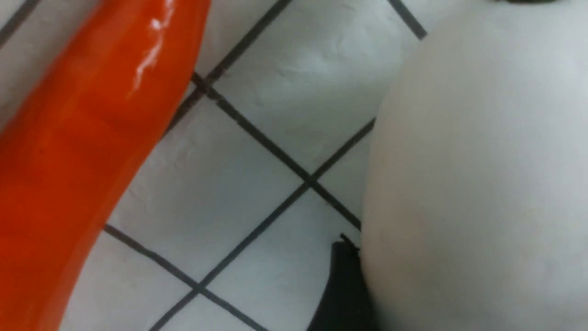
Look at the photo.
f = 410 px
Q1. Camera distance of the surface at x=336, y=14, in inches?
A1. 4.1

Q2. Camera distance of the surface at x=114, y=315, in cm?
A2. 13.0

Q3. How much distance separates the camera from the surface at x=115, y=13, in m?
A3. 0.080

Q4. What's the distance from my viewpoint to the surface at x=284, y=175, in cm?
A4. 11.9

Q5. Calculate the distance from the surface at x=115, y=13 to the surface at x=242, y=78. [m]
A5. 0.035

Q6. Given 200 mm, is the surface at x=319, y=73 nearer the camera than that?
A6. Yes

